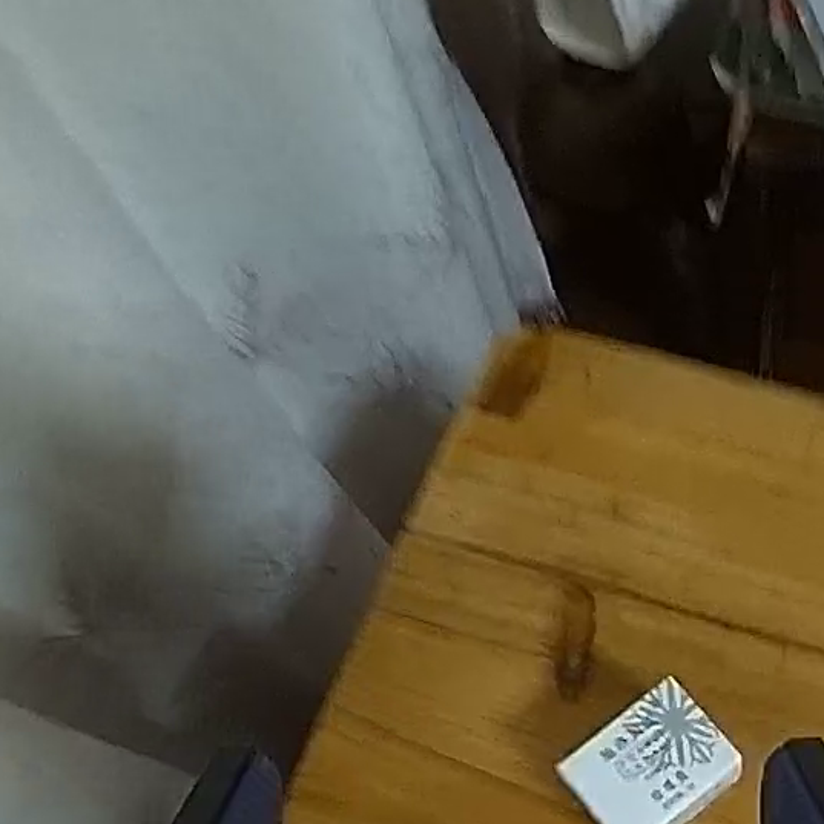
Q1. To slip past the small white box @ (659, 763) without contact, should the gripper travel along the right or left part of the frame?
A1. left

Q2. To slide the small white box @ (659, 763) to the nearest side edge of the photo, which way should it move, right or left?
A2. right

